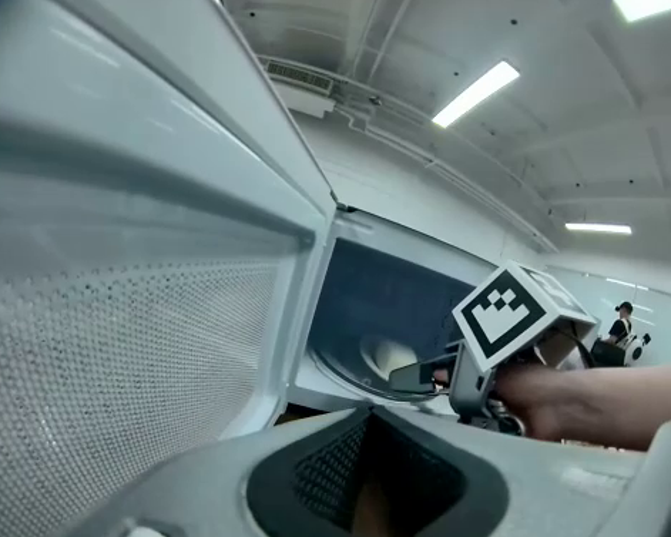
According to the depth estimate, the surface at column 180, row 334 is 2.8 inches from the camera.
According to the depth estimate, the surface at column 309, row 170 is 4.6 inches from the camera.
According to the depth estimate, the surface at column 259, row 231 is 4.3 inches from the camera.
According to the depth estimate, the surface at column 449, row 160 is 118.4 inches from the camera.
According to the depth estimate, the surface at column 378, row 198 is 130.7 inches from the camera.
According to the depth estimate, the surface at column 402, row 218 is 132.5 inches from the camera.
